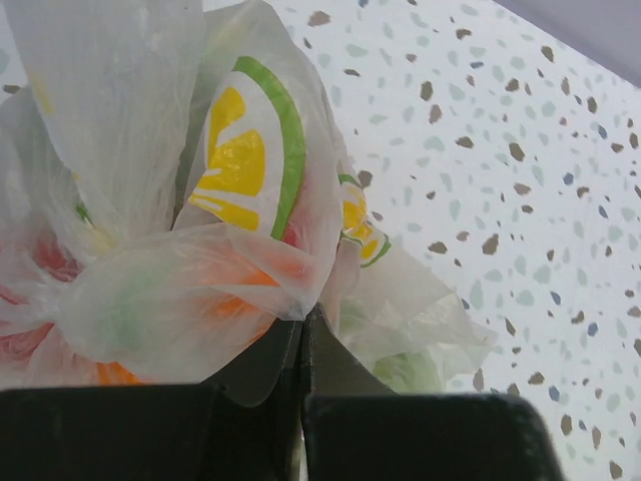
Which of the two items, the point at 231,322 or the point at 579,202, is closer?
the point at 231,322

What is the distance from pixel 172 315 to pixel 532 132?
0.401 m

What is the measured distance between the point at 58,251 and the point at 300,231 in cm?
9.6

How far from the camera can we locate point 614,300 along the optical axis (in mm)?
410

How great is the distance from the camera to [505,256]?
0.371m

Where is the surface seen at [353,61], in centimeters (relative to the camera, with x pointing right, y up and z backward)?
(2.3, 16.0, -34.3)

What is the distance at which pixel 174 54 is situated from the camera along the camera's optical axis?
0.510 feet

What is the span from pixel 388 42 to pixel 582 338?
0.347 metres

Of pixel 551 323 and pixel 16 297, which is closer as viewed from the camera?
pixel 16 297

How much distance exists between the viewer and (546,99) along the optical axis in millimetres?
410

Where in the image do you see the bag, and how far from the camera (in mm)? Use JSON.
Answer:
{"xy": [149, 251], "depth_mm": 132}

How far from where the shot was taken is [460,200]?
14.25 inches

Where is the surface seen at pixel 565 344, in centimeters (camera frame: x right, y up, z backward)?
(23.6, -10.0, -38.3)

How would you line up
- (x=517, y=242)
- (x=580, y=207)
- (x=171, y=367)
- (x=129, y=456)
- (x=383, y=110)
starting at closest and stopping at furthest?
(x=129, y=456), (x=171, y=367), (x=383, y=110), (x=517, y=242), (x=580, y=207)

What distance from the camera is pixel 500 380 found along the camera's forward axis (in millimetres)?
354

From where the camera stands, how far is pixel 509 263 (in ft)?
1.220

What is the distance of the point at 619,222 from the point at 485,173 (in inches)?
7.19

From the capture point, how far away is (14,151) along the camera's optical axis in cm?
15.0
